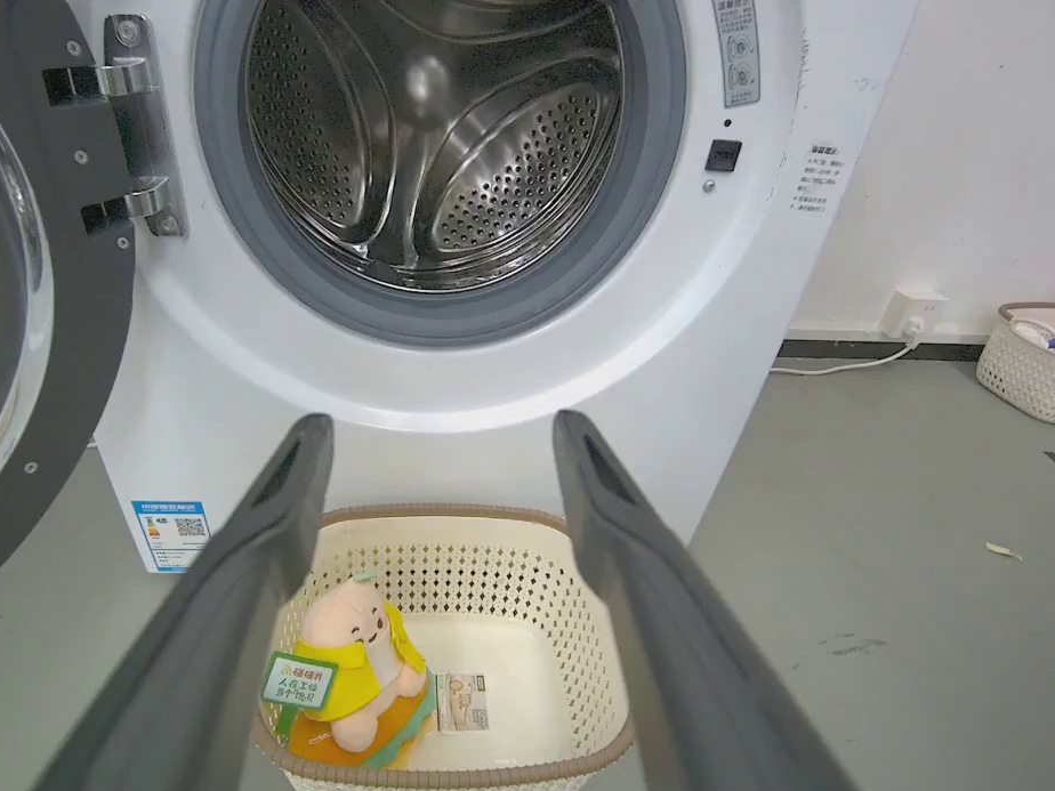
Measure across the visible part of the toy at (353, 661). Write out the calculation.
True span: about 10.2 cm
Opposite edges: (305, 616), (395, 700)
Span in pixels = sqrt((395 - 305)^2 + (700 - 616)^2) = 123 px
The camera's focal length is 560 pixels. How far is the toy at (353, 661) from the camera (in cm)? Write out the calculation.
Depth = focal length * true span / span in pixels = 560 * 10.2 / 123 = 46.4 cm
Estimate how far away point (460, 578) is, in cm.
58.4
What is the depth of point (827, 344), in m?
1.098
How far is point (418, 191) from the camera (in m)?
0.480
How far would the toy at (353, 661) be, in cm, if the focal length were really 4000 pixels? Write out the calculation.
Depth = focal length * true span / span in pixels = 4000 * 10.2 / 123 = 331.7 cm
